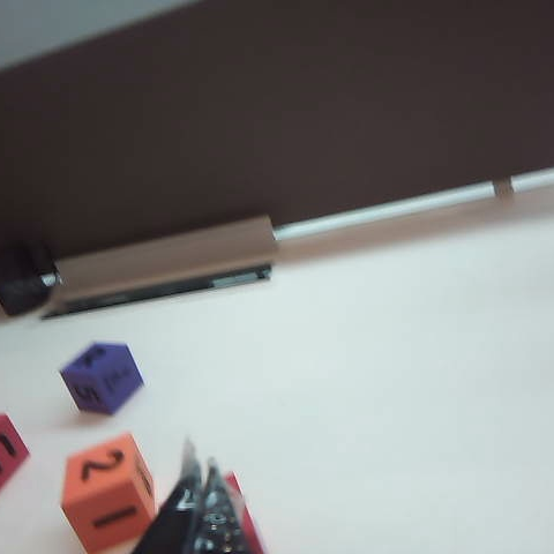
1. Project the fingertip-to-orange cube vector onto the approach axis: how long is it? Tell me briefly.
Close to 16.6 centimeters.
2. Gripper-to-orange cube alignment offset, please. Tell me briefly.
Translate 9.2 centimeters left and 23.1 centimeters down.
